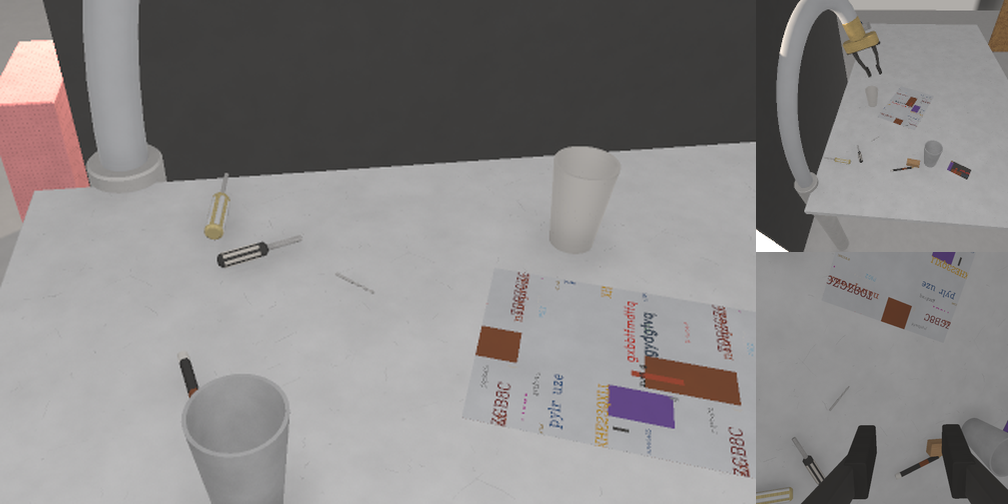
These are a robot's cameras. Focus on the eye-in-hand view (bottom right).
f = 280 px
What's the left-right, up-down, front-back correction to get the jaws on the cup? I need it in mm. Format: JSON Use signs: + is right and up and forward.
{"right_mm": 134, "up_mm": -152, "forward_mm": 284}

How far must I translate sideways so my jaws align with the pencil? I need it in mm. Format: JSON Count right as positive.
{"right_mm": 17}

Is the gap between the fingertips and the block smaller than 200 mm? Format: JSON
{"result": false}

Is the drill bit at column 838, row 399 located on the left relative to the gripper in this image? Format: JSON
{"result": true}

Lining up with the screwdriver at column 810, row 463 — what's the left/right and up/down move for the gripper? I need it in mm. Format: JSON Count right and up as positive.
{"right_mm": -152, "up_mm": -174}

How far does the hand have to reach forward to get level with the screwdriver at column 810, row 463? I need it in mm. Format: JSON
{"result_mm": 251}

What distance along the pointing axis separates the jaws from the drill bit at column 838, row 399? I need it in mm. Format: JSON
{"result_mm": 279}

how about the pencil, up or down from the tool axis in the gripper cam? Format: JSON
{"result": "down"}

